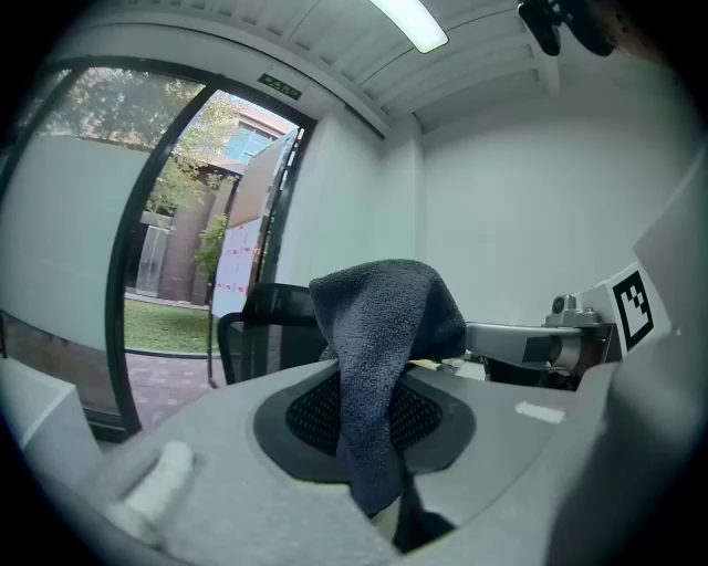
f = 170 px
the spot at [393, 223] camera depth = 1147 mm
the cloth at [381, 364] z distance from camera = 77 mm
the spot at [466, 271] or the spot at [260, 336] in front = The spot at [260, 336]
